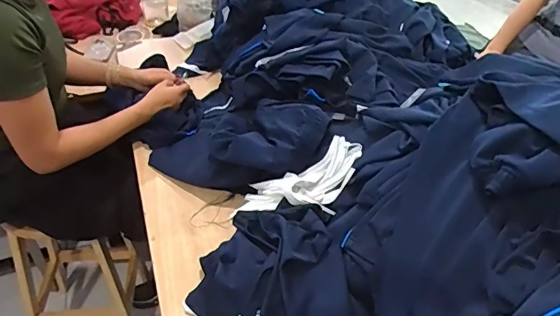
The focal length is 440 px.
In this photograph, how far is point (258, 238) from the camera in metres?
0.744

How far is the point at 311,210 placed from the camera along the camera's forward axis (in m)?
0.805

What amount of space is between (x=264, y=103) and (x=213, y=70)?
0.429 metres

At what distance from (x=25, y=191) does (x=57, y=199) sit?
0.074 m

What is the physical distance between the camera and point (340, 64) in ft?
3.335

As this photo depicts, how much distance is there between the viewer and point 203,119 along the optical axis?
3.707ft

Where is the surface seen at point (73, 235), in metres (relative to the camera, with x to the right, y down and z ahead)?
(-0.532, 0.199, 1.136)

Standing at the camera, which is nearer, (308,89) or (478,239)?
(478,239)

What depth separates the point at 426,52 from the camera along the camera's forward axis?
1316mm

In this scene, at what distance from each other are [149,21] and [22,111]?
42.39 inches

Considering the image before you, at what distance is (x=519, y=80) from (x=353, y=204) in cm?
33.8

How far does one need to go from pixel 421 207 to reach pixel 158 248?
1.535ft

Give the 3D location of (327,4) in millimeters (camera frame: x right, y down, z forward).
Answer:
(136, -437, 1257)

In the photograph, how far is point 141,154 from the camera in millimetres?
1045

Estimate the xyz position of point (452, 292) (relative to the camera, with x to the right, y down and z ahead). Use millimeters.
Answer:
(236, 184, 605)

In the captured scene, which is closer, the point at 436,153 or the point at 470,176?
the point at 470,176

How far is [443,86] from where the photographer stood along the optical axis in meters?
0.895

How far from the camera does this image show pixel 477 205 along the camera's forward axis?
24.75 inches

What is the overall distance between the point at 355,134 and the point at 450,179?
272mm

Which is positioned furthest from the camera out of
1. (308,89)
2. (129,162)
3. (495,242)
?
(129,162)

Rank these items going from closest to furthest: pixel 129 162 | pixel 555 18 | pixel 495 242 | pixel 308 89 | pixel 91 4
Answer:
1. pixel 495 242
2. pixel 308 89
3. pixel 129 162
4. pixel 555 18
5. pixel 91 4

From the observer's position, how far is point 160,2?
1.809 metres
